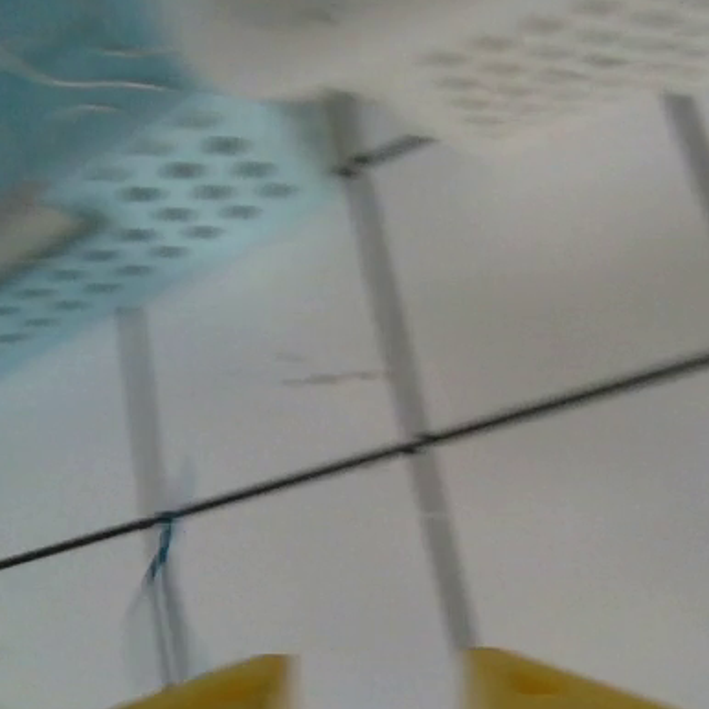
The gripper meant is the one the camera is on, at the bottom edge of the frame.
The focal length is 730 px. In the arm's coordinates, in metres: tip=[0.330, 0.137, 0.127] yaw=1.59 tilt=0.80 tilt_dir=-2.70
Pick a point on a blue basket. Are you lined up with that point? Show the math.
Blue basket: at (48, 232)
Where the gripper would land if it went straight down: (542, 642)
Error right in the image ≈ -0.109 m
Error up in the image ≈ 0.110 m
Image right, in the arm's axes = (cos(yaw), sin(yaw)) = (cos(1.59), sin(1.59)) = (-0.019, 1.000)
Image up, in the arm's axes = (-sin(yaw), cos(yaw)) = (-1.000, -0.019)
Move = error right · image right + error up · image up = -0.109 · (-0.019, 1.000) + 0.110 · (-1.000, -0.019) = (-0.108, -0.111) m
New position = tip + move = (0.330, 0.137) + (-0.108, -0.111) = (0.222, 0.026) m
Length of the move = √((-0.108)² + (-0.111)²) = 0.155 m
Lined up (within 0.02 m)? 0.155 ≥ 0.02, so no
